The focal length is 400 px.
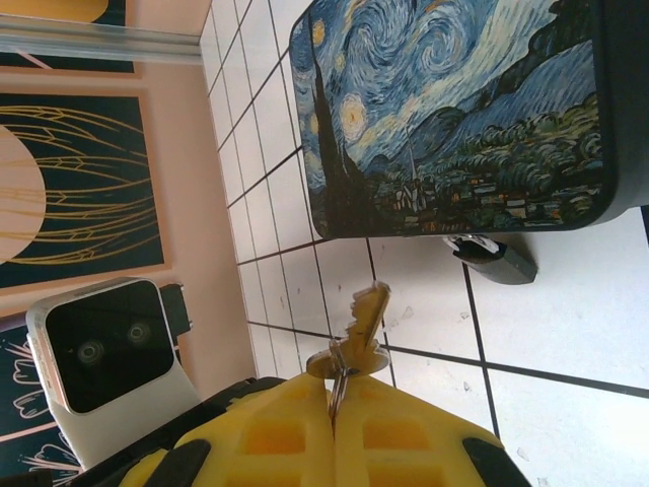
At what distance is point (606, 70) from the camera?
9.9 cm

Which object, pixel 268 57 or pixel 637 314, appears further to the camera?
pixel 268 57

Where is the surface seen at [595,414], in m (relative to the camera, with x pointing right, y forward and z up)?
(0.128, 0.187, -0.079)

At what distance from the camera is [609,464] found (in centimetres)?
18.5

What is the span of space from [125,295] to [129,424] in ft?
0.17

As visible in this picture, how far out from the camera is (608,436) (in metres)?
0.18

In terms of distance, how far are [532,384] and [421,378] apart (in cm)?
9.5

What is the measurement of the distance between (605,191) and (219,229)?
0.70 meters

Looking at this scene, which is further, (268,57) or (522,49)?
(268,57)

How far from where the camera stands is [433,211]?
0.16 metres

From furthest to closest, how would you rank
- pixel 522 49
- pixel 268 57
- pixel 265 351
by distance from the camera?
pixel 265 351
pixel 268 57
pixel 522 49

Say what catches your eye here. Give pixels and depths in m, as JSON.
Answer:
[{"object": "painted box", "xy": [456, 113], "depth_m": 0.141}, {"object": "tiles", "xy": [554, 335], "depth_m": 0.200}, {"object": "key", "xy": [366, 311], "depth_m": 0.088}, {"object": "padlock", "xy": [494, 261], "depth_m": 0.192}]

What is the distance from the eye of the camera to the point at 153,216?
702mm

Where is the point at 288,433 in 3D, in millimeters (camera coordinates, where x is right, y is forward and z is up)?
(-6, 72, -33)

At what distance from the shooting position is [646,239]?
159mm

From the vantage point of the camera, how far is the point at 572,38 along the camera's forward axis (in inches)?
4.10

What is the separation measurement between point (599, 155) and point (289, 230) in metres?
0.39

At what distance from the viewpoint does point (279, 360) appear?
577mm
